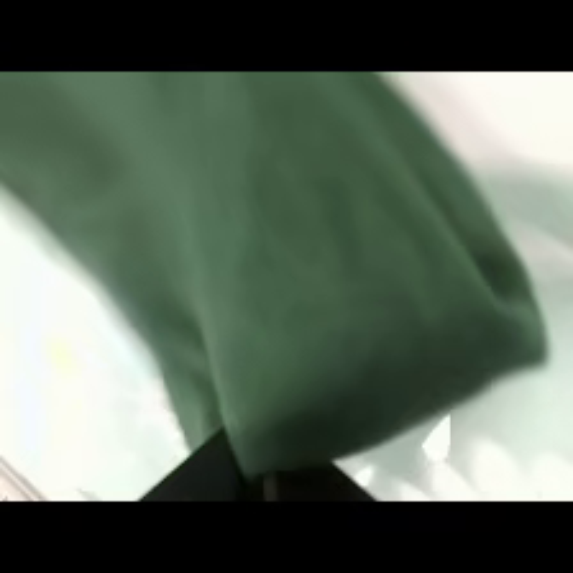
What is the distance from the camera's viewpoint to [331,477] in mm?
142

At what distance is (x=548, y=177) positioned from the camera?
0.457 ft

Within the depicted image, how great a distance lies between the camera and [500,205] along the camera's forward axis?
0.150m

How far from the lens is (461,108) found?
0.149 m

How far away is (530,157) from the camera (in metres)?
0.141

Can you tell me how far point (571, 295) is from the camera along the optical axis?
0.478ft

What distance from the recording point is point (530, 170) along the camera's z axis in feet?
0.464

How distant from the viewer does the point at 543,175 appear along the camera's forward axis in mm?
140
